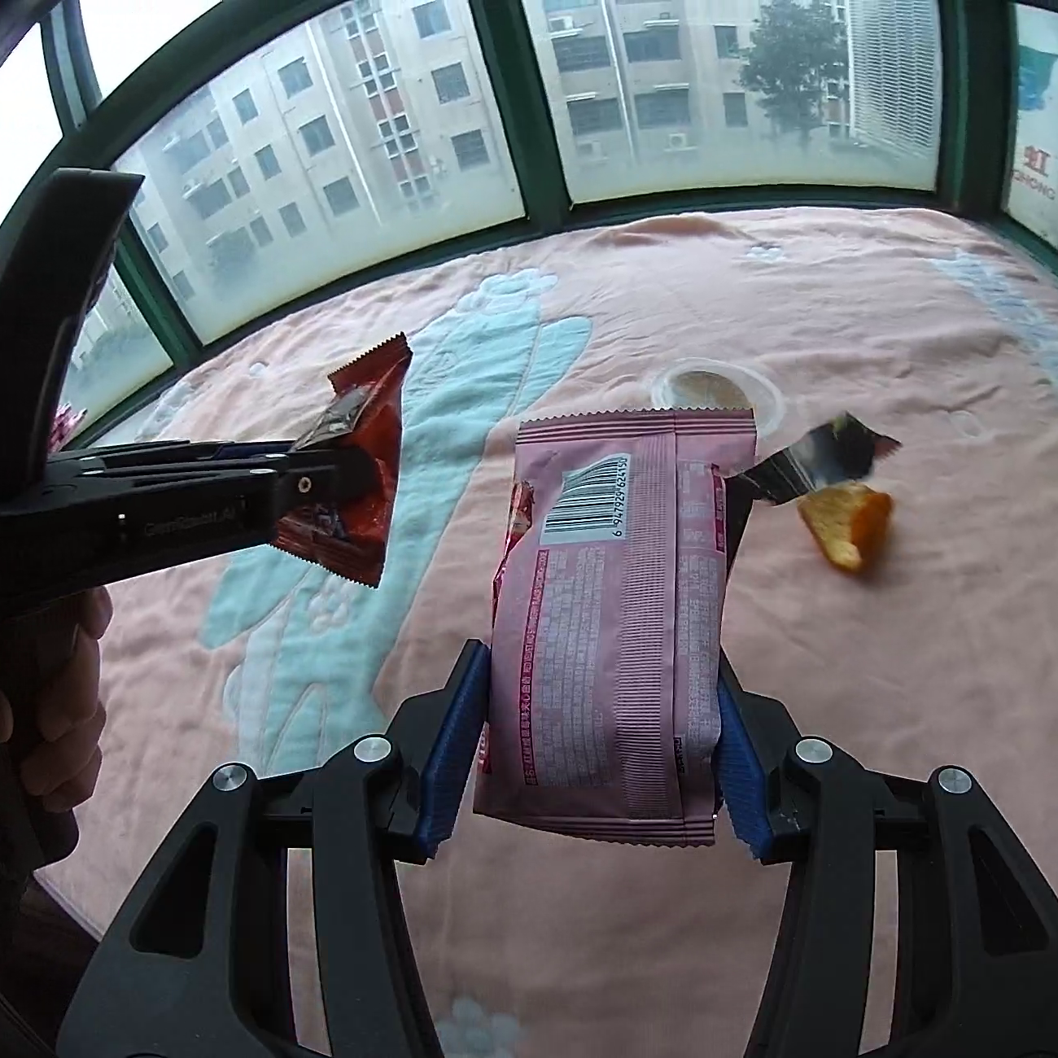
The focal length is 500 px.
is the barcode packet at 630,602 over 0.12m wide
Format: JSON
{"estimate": false}
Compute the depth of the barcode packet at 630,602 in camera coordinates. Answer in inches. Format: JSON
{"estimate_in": 4.4}
